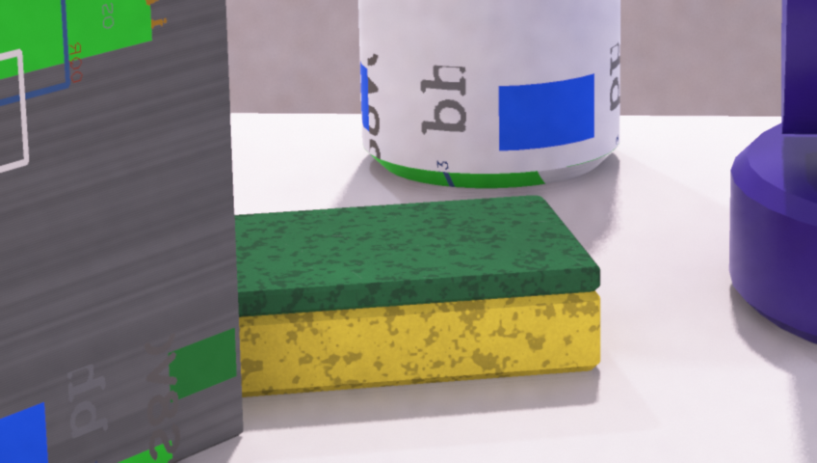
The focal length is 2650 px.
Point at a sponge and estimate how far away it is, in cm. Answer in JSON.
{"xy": [412, 295], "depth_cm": 60.8}
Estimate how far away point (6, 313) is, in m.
0.524
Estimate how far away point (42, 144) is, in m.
0.524
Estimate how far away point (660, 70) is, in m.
1.216
